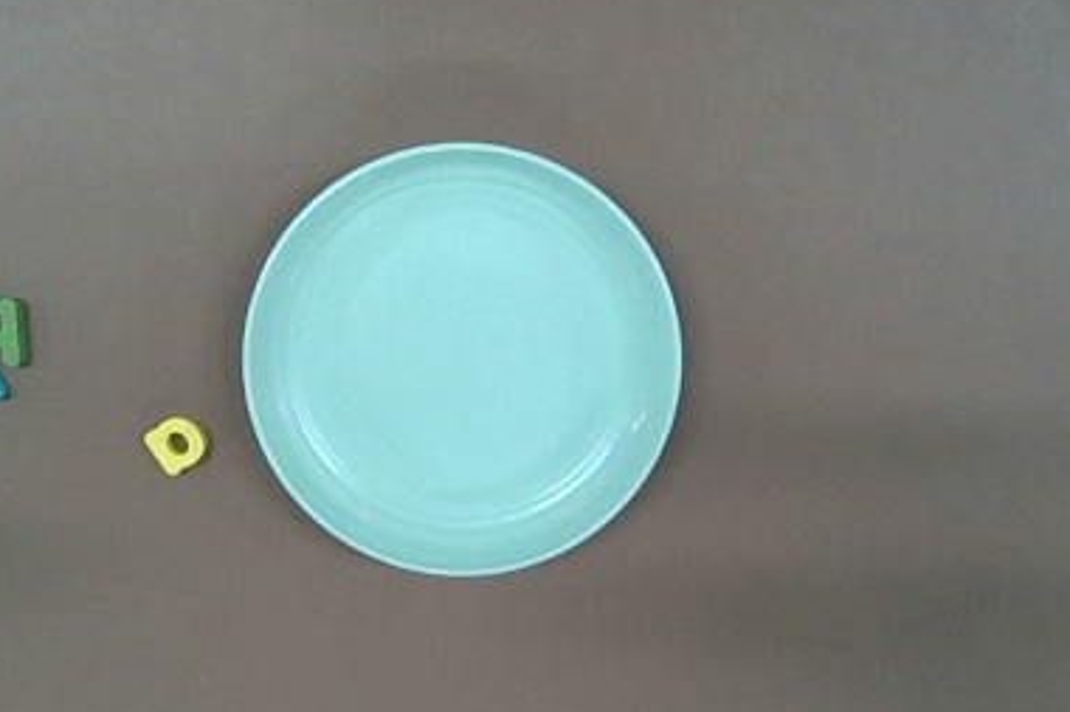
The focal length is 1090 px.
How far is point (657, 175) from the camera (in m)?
0.500
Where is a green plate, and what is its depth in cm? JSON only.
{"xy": [466, 341], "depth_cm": 51.1}
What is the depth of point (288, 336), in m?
0.503
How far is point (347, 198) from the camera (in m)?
0.484
